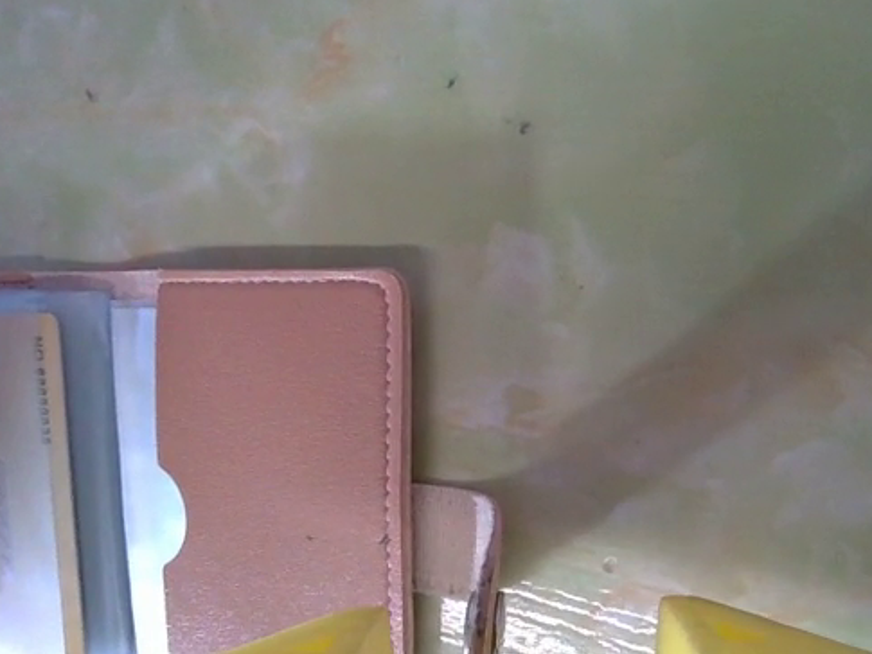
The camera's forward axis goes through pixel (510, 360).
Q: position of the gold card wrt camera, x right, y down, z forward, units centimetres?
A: -12.6, 4.5, 17.2
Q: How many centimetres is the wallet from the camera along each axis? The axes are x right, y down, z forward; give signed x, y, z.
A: -7.4, 2.0, 15.2
